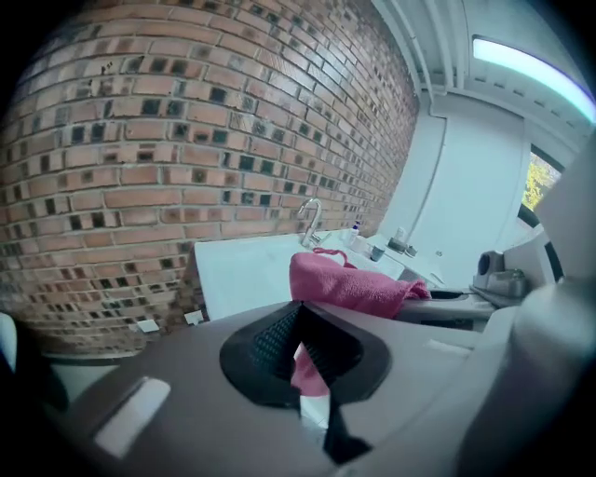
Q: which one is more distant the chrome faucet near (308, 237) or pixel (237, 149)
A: The chrome faucet near (308, 237).
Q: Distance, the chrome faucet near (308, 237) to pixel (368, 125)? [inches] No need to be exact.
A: 30 in.
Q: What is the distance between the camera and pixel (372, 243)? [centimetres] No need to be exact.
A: 123 cm.
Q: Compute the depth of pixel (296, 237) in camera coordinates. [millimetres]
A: 719 mm.
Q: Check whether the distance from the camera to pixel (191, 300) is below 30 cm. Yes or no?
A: No.
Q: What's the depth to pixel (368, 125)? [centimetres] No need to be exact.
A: 66 cm.
